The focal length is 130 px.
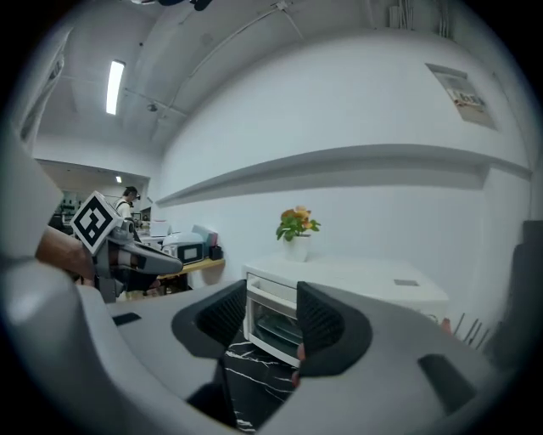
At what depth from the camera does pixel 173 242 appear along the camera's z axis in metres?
0.813

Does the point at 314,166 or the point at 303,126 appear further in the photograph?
the point at 314,166

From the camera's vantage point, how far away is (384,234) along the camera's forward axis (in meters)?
0.547

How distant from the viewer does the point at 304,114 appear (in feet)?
2.152

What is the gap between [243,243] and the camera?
1029mm

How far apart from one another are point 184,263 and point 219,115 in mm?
1600

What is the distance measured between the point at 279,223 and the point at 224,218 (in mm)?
600

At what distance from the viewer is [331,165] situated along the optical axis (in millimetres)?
710

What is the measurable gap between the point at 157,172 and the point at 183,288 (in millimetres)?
3222

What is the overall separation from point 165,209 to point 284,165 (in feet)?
9.615

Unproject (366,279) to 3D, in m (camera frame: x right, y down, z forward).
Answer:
(0.185, 0.120, 0.206)

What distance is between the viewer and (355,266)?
0.913 feet

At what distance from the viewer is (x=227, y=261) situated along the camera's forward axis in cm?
112.6

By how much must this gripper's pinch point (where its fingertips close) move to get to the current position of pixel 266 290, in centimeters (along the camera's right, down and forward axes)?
(-0.7, 10.3, 15.1)

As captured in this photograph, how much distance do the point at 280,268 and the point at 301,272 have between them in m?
0.049

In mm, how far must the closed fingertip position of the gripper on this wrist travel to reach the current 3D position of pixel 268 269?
180

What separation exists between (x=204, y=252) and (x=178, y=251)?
0.267m

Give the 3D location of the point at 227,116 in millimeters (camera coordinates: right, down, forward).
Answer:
(-479, -1072, 1097)

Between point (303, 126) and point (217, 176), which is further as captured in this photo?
point (217, 176)

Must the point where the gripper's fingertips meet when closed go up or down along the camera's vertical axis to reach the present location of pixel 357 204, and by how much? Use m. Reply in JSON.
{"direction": "up", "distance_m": 0.131}

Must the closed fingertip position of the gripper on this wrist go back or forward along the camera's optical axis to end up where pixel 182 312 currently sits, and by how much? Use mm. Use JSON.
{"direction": "back", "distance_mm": 61}

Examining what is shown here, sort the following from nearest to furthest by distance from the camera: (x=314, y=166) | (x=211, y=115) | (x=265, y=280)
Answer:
(x=265, y=280)
(x=314, y=166)
(x=211, y=115)

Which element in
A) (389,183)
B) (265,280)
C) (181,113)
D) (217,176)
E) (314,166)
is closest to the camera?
(265,280)

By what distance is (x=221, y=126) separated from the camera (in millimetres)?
1141

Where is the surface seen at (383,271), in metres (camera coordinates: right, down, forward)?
(0.252, 0.121, 0.225)

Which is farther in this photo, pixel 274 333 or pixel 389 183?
pixel 389 183

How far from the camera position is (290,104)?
711 millimetres
